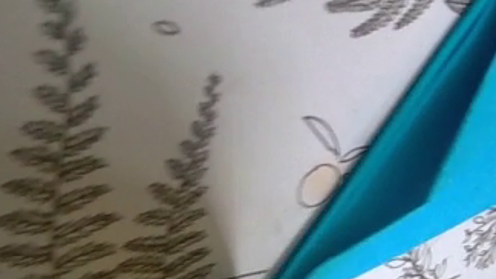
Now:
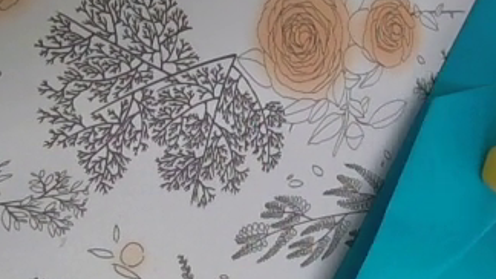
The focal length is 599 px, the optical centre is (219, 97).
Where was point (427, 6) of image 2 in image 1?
out of view
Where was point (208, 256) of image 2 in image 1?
out of view
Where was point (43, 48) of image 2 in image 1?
out of view
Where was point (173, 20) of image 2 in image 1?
out of view
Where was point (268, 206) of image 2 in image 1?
out of view
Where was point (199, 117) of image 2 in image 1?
out of view
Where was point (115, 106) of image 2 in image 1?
out of view
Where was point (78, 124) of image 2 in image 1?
out of view
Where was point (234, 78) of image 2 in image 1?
out of view
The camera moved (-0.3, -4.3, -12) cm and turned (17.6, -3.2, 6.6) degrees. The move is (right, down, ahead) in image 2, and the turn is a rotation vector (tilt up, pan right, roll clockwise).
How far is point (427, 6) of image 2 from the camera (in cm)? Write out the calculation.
Match in image 1: out of view, so can't triangulate
Depth ≈ 23.5 cm
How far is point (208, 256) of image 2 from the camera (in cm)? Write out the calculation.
Match in image 1: out of view, so can't triangulate
Depth ≈ 18.7 cm
